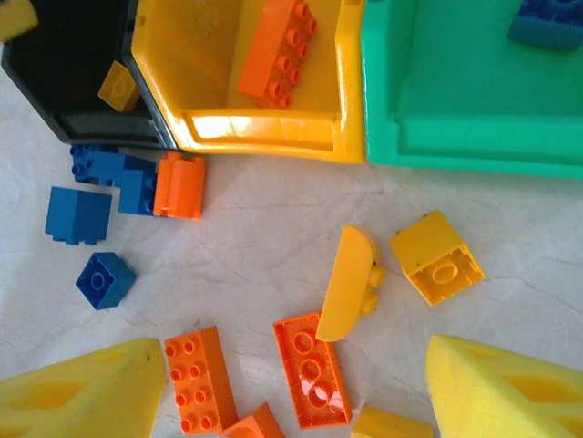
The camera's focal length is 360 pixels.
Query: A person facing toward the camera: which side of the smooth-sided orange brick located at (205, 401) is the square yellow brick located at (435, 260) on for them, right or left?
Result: Left
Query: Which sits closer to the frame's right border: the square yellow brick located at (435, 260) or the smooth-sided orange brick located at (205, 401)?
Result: The square yellow brick
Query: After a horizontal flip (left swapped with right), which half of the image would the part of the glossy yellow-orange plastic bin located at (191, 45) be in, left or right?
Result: Right
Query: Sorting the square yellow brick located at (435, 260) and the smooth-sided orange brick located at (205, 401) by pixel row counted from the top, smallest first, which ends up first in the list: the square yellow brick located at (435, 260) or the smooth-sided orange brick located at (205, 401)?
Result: The square yellow brick
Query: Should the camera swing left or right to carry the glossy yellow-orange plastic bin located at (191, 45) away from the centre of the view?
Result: Right
